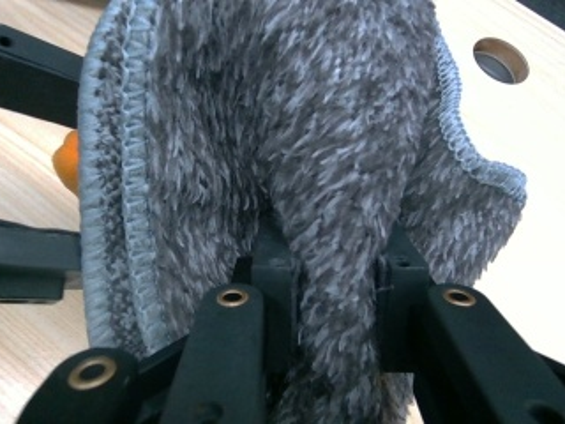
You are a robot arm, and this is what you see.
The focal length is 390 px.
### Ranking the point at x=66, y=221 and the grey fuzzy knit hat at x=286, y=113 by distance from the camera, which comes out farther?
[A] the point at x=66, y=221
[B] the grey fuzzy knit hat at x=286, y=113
A

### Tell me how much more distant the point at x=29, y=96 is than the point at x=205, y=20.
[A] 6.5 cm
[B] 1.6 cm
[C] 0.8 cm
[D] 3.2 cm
D

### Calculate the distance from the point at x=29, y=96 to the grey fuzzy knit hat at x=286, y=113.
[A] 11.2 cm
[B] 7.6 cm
B

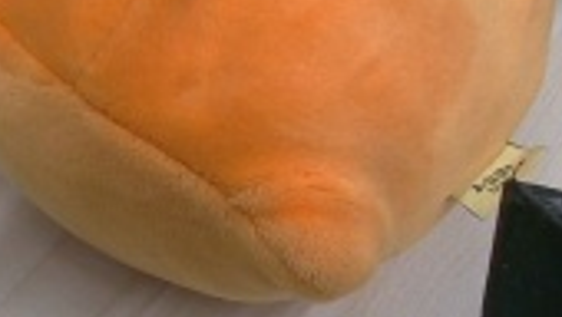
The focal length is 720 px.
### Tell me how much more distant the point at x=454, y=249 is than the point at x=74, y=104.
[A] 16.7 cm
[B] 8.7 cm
B

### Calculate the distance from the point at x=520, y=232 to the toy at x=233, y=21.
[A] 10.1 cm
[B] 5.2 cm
B

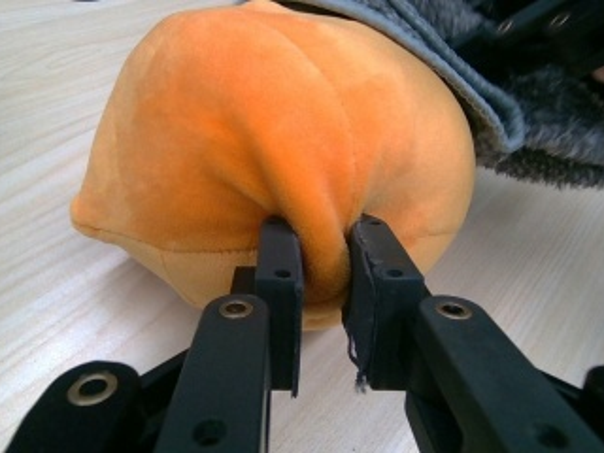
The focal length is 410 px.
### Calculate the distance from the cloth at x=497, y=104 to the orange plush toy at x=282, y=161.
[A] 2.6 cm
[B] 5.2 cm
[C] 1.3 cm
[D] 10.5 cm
D

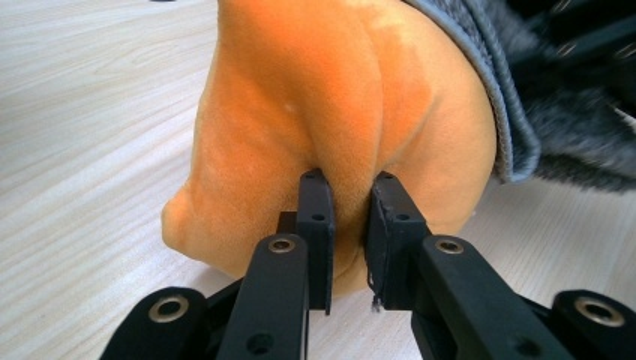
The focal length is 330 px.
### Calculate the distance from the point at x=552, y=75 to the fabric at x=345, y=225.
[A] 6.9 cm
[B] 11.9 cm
B

